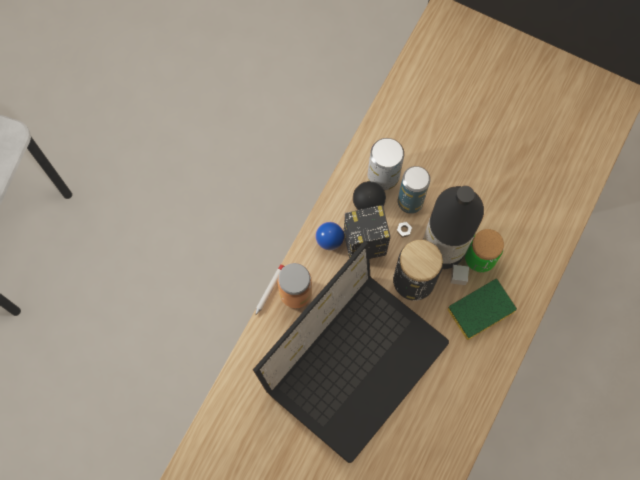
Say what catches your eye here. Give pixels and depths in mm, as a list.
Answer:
- box [367, 231]: 1758 mm
- ball [329, 236]: 1829 mm

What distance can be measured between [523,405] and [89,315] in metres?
1.268

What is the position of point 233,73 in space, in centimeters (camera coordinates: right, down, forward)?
(-27.3, -52.5, 295.8)

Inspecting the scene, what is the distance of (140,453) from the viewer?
2.604 metres

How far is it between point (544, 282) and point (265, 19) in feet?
5.035

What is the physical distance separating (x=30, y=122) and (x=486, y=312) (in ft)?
5.623

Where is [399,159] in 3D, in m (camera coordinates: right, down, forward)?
(0.153, -0.155, 1.806)

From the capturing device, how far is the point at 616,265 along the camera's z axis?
276.6 cm

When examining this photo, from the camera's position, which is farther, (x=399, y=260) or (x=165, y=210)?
(x=165, y=210)

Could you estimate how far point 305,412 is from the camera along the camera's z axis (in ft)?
5.804

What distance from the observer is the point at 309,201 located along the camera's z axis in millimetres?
2828

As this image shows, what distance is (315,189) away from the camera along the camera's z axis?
284.0cm

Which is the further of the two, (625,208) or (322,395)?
(625,208)

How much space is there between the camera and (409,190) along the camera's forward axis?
1.781 meters

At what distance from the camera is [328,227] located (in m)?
1.834

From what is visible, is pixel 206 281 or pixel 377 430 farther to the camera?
pixel 206 281

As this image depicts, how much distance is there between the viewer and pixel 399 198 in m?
1.868

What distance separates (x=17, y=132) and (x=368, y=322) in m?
1.128
